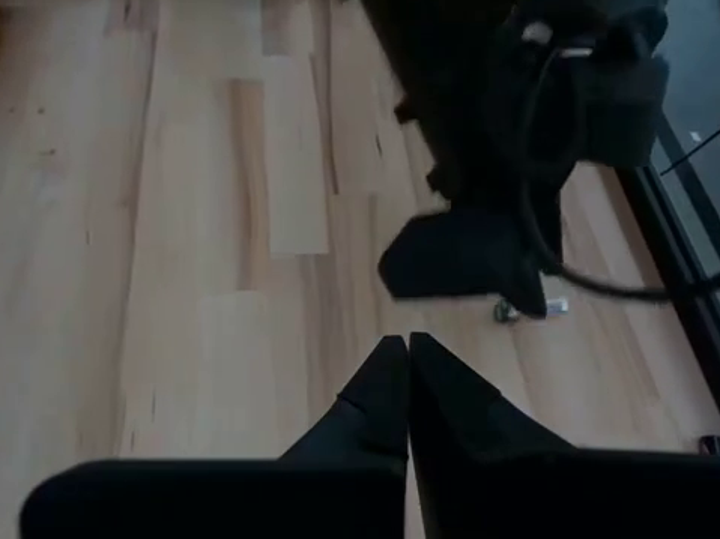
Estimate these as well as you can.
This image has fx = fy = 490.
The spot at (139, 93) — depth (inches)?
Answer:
15.5 inches
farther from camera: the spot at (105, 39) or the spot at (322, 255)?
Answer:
the spot at (105, 39)
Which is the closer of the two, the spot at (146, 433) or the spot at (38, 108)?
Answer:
the spot at (146, 433)
